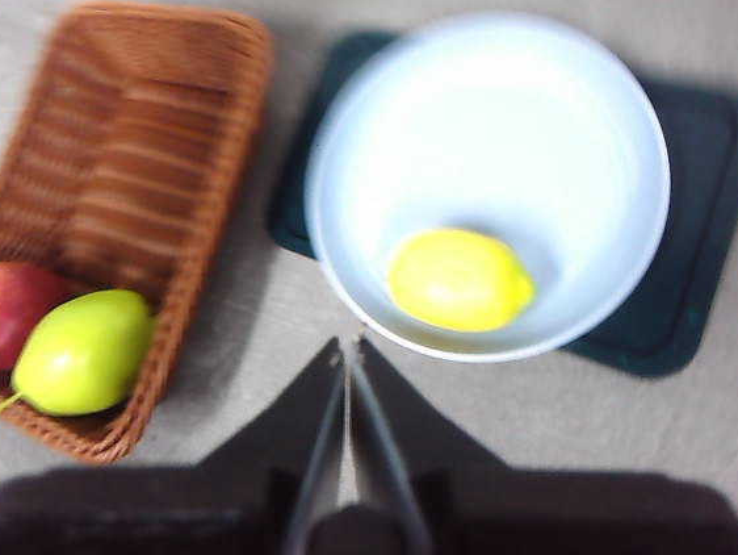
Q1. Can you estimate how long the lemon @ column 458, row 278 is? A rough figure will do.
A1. 7 centimeters

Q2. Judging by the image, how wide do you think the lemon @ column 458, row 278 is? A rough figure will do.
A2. 5 centimeters

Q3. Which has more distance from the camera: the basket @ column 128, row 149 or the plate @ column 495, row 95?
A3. the basket

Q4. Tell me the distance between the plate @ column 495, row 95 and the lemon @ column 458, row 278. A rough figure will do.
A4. 13 centimeters

